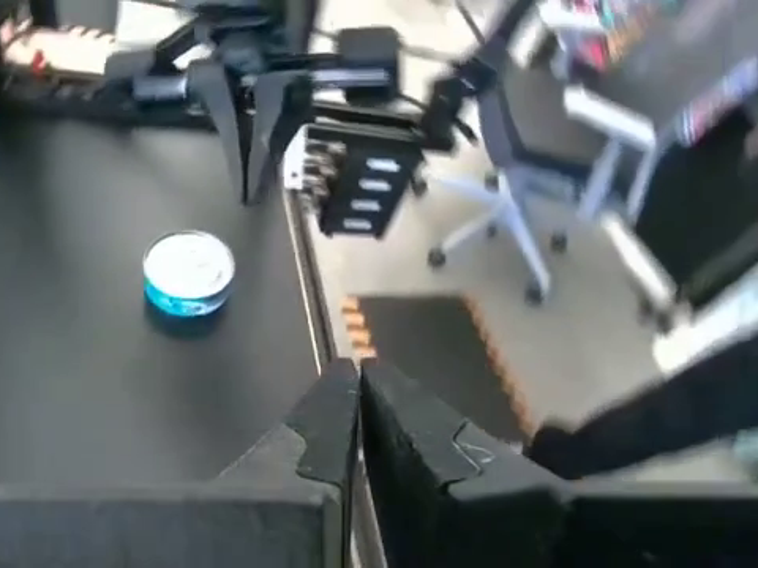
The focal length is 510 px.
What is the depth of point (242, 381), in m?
0.469
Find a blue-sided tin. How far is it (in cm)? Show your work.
Location: (190, 276)
Endpoints: (144, 275), (234, 275)
Size in the image = 234 - 144 = 90 px
Actual size: about 8.3 cm
Distance from the camera = focal length * actual size / size in the image = 510 * 8.3 / 90 = 47.0 cm
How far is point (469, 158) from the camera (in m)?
2.224
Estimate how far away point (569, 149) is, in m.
1.447
